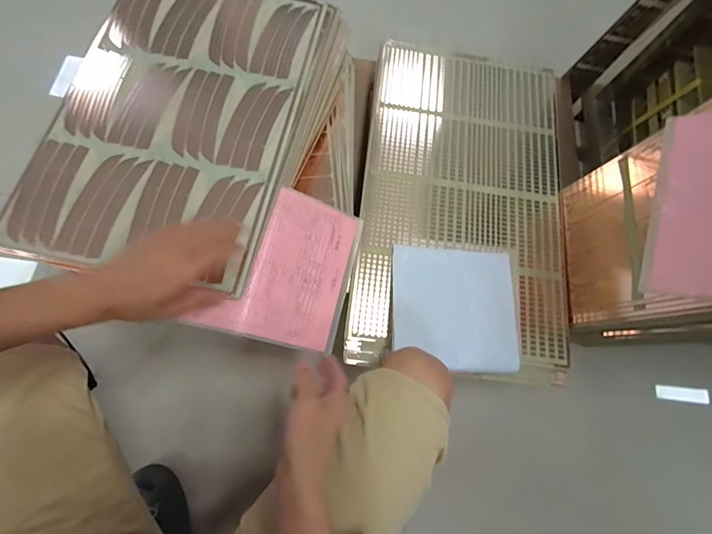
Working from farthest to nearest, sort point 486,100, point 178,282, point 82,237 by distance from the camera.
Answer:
1. point 486,100
2. point 82,237
3. point 178,282

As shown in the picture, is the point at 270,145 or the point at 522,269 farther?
the point at 522,269

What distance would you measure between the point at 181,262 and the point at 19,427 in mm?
266

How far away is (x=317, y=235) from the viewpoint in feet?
1.740

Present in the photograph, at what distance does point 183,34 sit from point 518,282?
0.704 meters

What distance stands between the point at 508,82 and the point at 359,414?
736 mm

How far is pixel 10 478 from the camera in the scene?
0.385 m

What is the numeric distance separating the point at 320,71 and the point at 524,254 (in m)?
0.477

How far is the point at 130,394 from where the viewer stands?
0.690 meters

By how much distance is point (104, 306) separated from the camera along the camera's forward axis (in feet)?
1.122

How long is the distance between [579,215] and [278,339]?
1.867 feet

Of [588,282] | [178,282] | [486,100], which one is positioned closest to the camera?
[178,282]

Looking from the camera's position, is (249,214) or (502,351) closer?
(249,214)

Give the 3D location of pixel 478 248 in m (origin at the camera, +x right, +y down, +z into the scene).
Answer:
(0.220, -0.033, 0.637)

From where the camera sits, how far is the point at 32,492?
1.272 feet

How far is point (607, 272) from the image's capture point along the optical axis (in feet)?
1.870

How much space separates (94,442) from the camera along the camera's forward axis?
423 mm

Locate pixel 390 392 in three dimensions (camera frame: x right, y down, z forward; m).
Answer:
(0.042, 0.151, 0.430)

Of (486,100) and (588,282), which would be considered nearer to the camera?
(588,282)

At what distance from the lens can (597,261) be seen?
590mm

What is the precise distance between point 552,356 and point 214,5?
82.6 centimetres

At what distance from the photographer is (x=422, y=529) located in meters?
1.031

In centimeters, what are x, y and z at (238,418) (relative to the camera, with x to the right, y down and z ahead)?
(-24.2, 31.4, 73.6)
